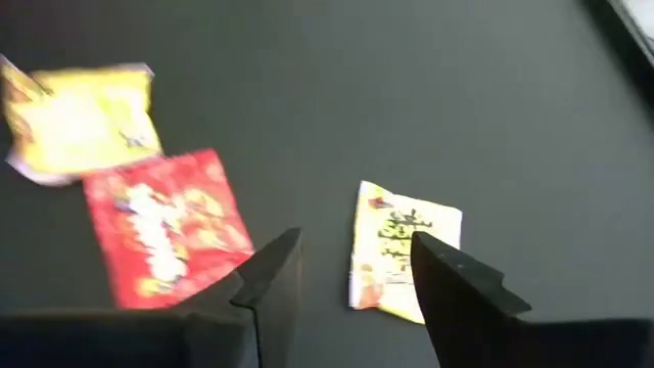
the Sour Patch packet @ (176, 243) lateral side relative to the gripper: left
the yellow candy packet @ (393, 215) lateral offset from the jaws (centimetres; positive means right): 3.2
forward gap from fingertips along the gripper's axis to the Sour Patch packet @ (176, 243) (centimetres): 6.8
the Sour Patch packet @ (176, 243) height off gripper centerline, wrist view (centimetres; positive means up): -4.1
the yellow candy packet @ (393, 215) camera depth (centimetres): 22.1
